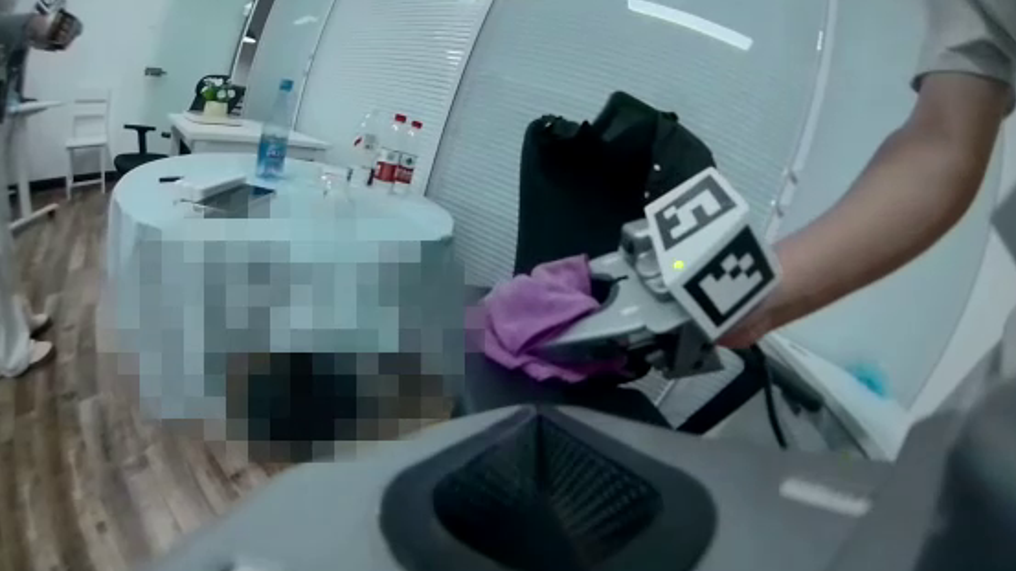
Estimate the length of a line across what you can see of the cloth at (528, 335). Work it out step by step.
Actual size ≈ 8.3 cm
Endpoints: (483, 350), (583, 317)
Size in pixels = √((583 − 483)² + (350 − 317)²) = 105 px
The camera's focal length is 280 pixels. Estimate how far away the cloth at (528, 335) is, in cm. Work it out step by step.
Depth = focal length × actual size / size in pixels = 280 × 8.3 / 105 = 22.1 cm
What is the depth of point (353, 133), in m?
1.107
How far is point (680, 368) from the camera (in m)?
0.181
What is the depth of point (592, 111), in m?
0.782
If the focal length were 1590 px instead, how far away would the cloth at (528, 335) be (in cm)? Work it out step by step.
Depth = focal length × actual size / size in pixels = 1590 × 8.3 / 105 = 125.7 cm
